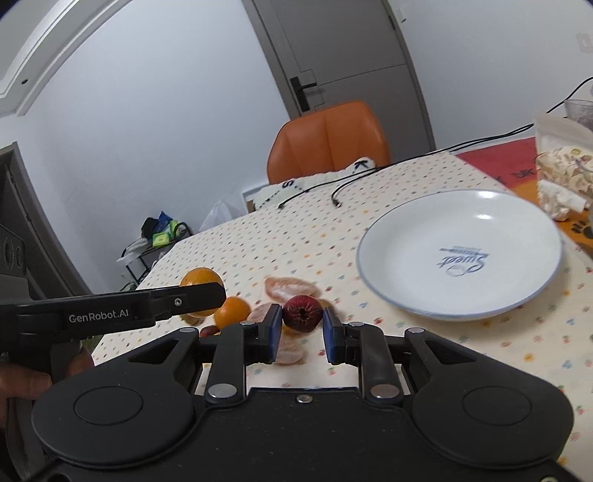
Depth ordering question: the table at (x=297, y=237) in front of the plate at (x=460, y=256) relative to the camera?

No

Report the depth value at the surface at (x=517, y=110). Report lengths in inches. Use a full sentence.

The z-distance from the camera to the surface at (x=517, y=110) is 27.4 inches.

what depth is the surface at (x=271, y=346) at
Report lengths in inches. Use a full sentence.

Looking through the camera, the surface at (x=271, y=346) is about 3.7 inches away.

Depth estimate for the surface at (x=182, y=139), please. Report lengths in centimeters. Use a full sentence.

From the viewpoint of this photo, the surface at (x=182, y=139) is 168.4 centimeters away.

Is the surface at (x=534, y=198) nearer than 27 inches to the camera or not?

Yes

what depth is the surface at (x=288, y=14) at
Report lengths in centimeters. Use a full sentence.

Looking through the camera, the surface at (x=288, y=14) is about 128.7 centimeters away.

